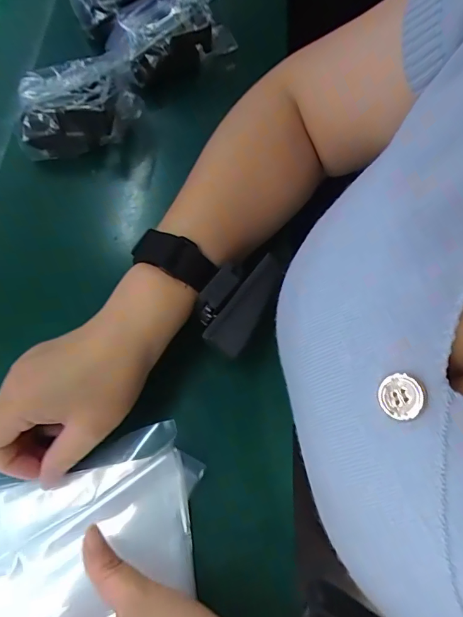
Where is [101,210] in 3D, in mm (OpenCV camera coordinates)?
(-158, -120, 520)

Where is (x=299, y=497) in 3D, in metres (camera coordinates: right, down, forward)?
(0.046, 0.127, 0.288)

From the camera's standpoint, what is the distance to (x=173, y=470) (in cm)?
26.4

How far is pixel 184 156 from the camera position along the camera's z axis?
1.482ft

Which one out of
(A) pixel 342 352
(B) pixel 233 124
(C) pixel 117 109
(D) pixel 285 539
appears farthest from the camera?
(C) pixel 117 109

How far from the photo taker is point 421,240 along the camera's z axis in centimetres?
17.5

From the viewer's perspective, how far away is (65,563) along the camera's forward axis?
0.241m

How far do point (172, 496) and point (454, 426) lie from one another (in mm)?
175

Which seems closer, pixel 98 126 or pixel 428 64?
pixel 428 64

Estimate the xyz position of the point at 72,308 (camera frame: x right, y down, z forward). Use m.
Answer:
(-0.262, 0.001, 0.702)

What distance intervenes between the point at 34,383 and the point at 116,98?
0.248 meters

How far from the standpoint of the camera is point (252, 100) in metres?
0.314

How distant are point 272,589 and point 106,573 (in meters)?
0.107

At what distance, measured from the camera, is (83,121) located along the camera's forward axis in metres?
0.356

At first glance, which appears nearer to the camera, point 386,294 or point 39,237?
point 386,294

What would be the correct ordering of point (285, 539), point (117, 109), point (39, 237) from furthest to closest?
point (39, 237) > point (117, 109) > point (285, 539)

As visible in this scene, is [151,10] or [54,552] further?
[151,10]

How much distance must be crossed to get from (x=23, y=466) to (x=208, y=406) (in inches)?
4.72

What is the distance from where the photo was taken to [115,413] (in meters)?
0.256

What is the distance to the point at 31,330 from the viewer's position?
2.327ft

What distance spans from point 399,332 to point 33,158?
1.155ft

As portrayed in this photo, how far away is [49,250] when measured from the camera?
587 millimetres

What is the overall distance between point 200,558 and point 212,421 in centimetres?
8.6
